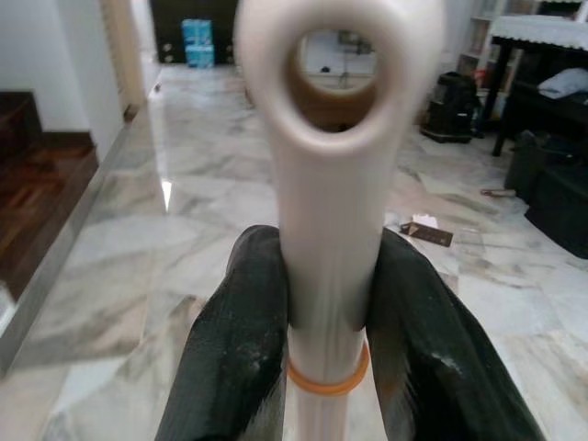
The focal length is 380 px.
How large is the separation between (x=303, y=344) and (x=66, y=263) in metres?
1.374

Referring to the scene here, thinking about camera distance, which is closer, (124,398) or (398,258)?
(398,258)

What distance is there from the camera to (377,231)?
0.076 metres

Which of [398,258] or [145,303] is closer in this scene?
[398,258]

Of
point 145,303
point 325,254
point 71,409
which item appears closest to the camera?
point 325,254

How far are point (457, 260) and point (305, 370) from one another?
137.7cm

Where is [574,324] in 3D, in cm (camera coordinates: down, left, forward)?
(31.3, -82.0, 110.7)

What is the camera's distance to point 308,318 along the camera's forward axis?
0.272 ft

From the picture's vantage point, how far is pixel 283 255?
0.261 feet

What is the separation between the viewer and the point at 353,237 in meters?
0.071

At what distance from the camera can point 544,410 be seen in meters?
0.877

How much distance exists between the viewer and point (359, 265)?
0.251ft

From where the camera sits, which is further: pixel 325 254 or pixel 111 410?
pixel 111 410

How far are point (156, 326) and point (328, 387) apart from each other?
3.377 feet

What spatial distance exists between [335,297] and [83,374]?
3.387ft

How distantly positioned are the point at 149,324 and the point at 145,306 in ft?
0.242

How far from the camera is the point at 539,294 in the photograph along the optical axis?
1.213 meters

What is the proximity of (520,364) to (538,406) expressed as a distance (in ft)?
0.378

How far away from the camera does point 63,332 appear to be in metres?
0.992

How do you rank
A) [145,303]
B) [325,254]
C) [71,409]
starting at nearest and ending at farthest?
1. [325,254]
2. [71,409]
3. [145,303]

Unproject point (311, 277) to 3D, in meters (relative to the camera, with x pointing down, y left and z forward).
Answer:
(0.012, -0.003, 0.077)

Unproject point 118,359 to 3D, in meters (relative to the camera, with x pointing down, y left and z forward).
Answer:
(0.352, 0.449, 0.932)

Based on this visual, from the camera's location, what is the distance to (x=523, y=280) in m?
1.268
